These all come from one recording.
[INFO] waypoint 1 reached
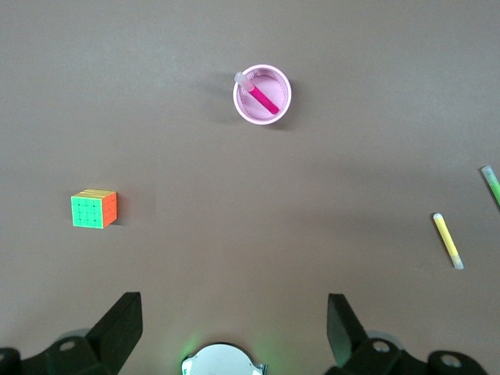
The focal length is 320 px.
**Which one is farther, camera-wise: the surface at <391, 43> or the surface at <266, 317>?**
surface at <266, 317>

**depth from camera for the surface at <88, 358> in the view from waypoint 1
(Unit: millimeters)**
96

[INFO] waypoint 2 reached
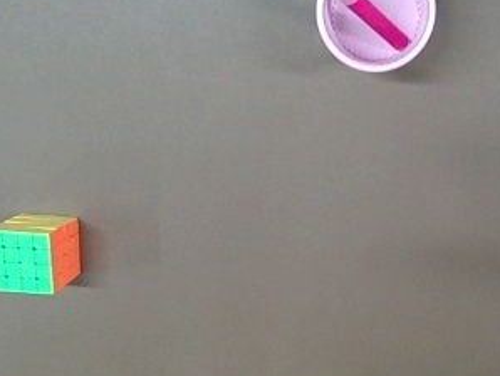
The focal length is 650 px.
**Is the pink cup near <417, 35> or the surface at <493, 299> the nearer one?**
pink cup near <417, 35>

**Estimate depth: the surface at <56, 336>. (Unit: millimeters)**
702

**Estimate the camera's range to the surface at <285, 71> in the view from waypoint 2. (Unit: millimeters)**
596

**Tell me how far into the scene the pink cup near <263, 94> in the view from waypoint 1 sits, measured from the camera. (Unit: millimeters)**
517

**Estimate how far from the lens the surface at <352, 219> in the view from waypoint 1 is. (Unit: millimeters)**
619

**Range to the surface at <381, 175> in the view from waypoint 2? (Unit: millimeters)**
599

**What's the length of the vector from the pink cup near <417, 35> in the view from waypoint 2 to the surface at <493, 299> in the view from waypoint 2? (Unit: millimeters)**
267

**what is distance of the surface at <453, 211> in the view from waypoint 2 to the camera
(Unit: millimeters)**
592

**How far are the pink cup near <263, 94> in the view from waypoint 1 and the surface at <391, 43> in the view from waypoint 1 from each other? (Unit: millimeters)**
241

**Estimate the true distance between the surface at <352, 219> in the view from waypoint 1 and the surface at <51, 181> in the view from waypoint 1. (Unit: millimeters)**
608

